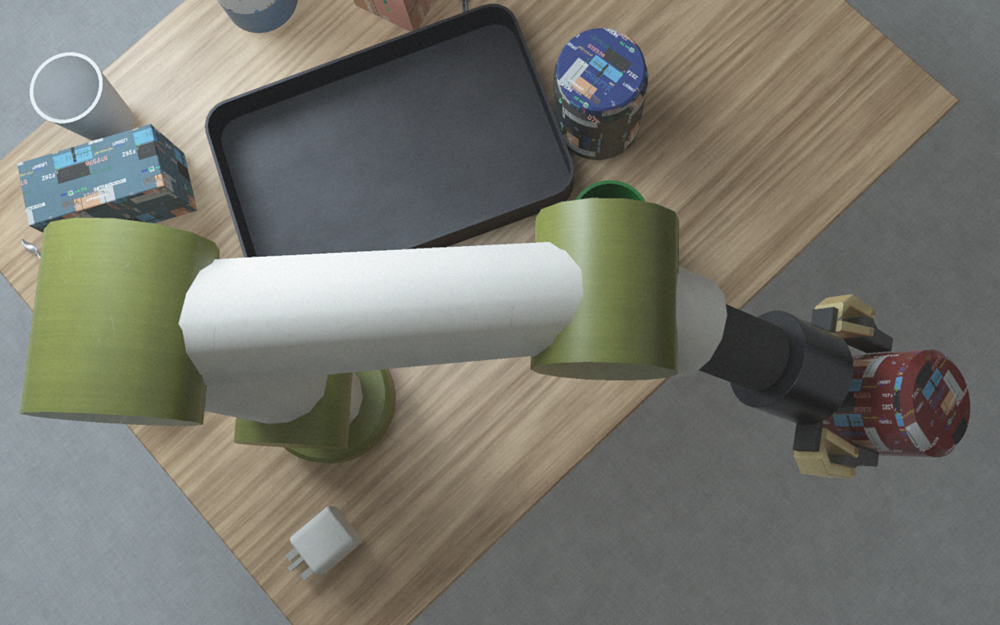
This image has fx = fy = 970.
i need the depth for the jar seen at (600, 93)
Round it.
The jar seen at (600, 93) has a depth from the camera of 81 cm.
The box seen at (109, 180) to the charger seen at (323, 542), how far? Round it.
The actual distance between the box seen at (109, 180) and the charger seen at (323, 542) is close to 38 cm.
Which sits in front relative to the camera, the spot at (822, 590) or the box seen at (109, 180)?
In the depth comparison of the spot at (822, 590) and the box seen at (109, 180), the closer one is the box seen at (109, 180).
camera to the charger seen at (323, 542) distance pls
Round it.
The range from the camera to the charger seen at (323, 542) is 85 cm.
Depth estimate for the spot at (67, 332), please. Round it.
From the lens, the spot at (67, 332) is about 47 cm away.
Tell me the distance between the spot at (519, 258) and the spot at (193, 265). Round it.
The estimated distance from the spot at (193, 265) to the spot at (519, 258) is 18 cm.
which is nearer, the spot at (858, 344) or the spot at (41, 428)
Measured from the camera, the closer of the spot at (858, 344) and the spot at (41, 428) is the spot at (858, 344).
